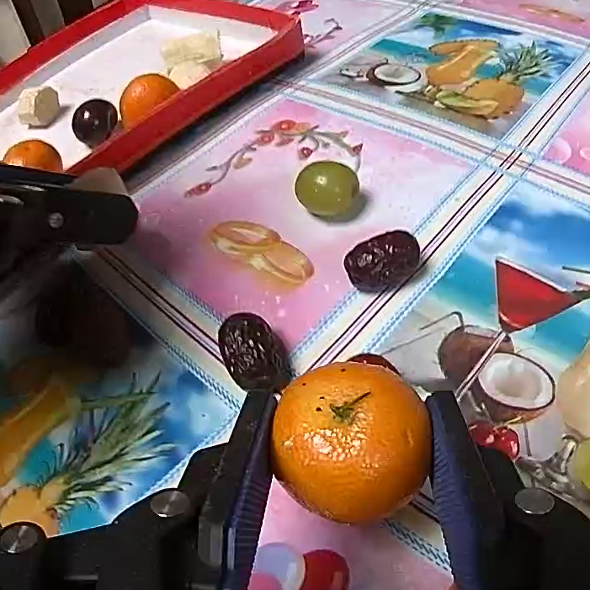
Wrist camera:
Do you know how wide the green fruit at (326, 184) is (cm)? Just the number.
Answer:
2.7
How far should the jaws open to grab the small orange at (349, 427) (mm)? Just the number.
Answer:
33
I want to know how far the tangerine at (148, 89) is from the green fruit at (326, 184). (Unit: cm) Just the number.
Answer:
12.4
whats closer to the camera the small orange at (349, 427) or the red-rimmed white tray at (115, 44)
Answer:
small orange
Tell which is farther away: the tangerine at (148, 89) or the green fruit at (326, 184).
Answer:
tangerine
